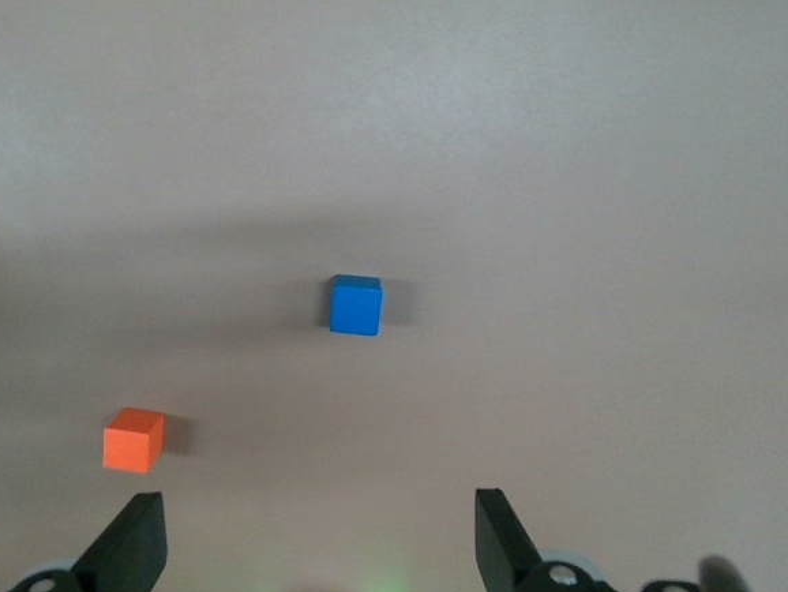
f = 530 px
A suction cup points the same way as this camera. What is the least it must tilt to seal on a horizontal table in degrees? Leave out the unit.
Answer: 16
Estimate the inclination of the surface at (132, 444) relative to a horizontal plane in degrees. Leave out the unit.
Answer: 5
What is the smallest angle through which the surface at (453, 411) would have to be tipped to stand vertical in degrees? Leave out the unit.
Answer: 90
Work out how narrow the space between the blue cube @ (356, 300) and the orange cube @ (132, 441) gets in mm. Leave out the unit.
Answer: 229
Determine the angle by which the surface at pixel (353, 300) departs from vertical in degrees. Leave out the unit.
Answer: 85
